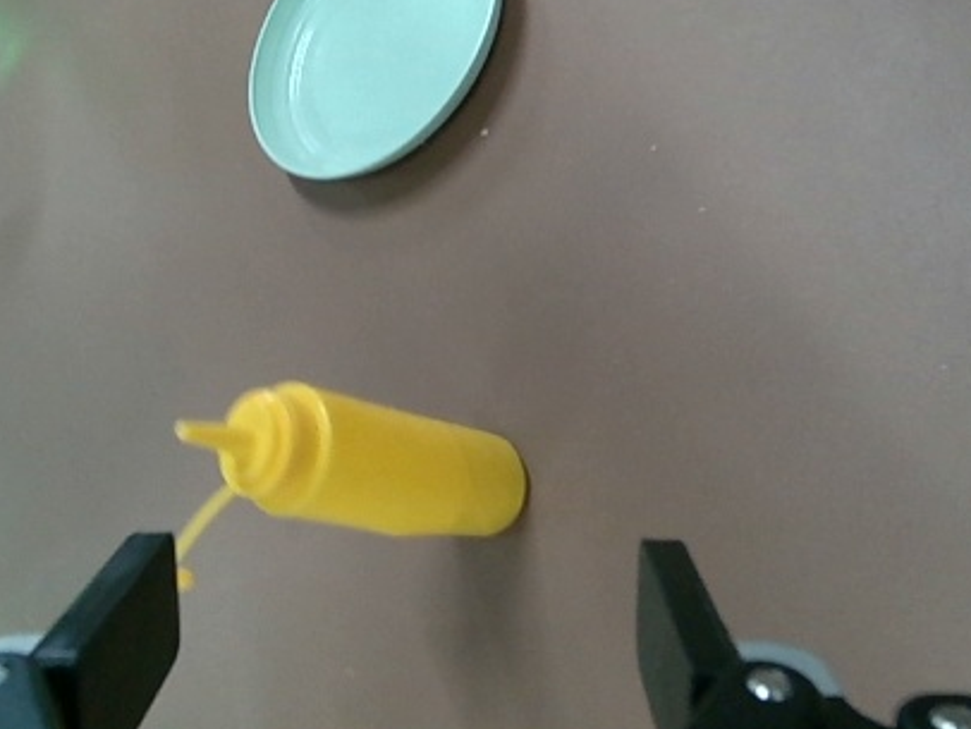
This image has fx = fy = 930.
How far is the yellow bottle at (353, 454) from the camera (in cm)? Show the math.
Physical size ≈ 4.5 cm
Opposite edges: (335, 523), (367, 403)
Size in pixels = √((367 - 335)² + (523 - 403)²) = 124 px
Distance = focal length · physical size / size in pixels = 930 · 4.5 / 124 = 33.8 cm
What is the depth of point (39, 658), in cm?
11.5
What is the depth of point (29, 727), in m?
0.100
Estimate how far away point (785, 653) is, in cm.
34.0
